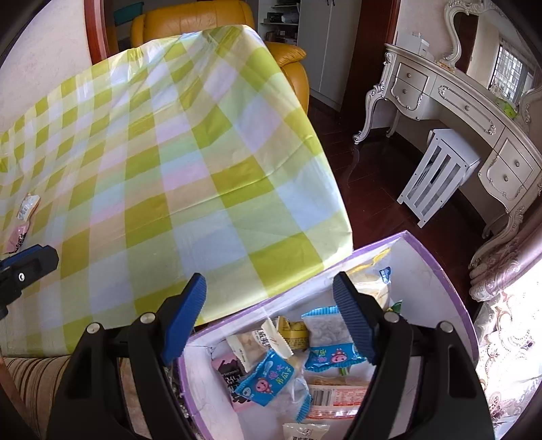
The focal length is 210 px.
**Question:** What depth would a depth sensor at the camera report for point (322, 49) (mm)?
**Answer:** Point (322, 49) sits about 1372 millimeters away.

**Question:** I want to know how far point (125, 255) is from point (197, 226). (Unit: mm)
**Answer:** About 83 millimeters apart.

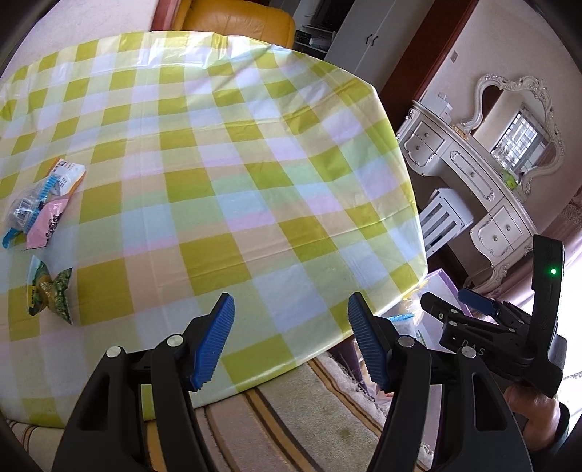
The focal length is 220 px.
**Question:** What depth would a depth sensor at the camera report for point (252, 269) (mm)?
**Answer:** Point (252, 269) sits about 211 millimeters away.

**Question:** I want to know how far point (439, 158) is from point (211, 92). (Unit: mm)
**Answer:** About 1298 millimeters apart.

